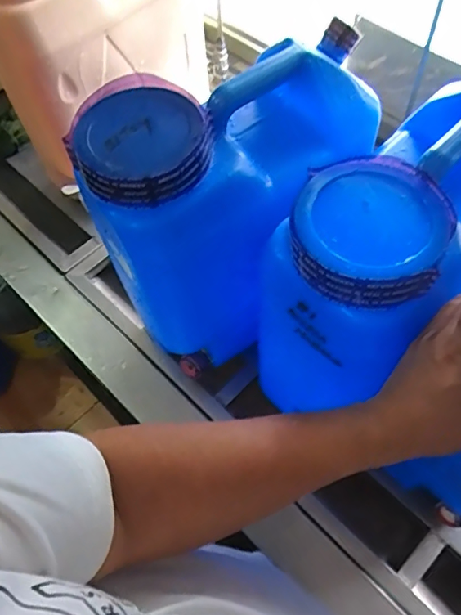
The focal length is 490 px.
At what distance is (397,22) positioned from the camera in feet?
5.419

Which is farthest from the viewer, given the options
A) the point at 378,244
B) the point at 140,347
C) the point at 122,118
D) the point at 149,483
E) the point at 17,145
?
the point at 17,145

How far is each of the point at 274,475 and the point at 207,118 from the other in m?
0.303

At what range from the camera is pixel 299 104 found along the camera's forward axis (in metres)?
0.502

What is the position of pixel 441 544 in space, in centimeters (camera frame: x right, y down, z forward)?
(28.0, 31.4, 64.4)

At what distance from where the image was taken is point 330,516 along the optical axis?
66.0 cm

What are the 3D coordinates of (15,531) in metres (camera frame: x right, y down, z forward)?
(-0.105, 0.110, 0.237)

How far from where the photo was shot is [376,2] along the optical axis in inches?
63.08

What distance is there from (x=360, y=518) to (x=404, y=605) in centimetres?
11.8

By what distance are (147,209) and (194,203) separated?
0.043m

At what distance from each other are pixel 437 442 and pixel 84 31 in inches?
25.50

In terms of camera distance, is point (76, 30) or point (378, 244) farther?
point (76, 30)

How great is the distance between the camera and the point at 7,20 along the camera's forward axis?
23.68 inches

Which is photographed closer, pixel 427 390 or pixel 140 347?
pixel 427 390

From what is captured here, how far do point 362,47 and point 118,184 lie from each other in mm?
691

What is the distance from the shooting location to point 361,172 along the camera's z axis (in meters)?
0.401

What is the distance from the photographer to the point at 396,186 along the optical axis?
39.3 centimetres

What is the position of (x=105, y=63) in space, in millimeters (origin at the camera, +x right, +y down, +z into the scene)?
(-183, -357, 710)

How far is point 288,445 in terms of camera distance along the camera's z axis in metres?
0.342

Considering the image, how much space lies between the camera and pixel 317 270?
1.194ft

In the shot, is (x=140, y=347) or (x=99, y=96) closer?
(x=99, y=96)

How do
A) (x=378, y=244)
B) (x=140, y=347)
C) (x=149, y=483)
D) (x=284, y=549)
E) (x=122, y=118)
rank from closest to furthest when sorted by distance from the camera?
(x=149, y=483), (x=378, y=244), (x=122, y=118), (x=284, y=549), (x=140, y=347)

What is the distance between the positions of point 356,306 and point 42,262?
69.2 centimetres
